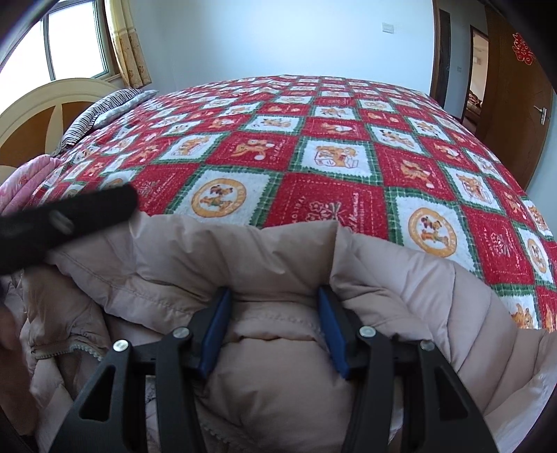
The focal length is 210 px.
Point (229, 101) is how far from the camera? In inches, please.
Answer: 18.2
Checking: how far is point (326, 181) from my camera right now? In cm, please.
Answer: 19.1
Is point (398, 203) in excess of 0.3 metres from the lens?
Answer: No
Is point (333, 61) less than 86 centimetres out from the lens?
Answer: No
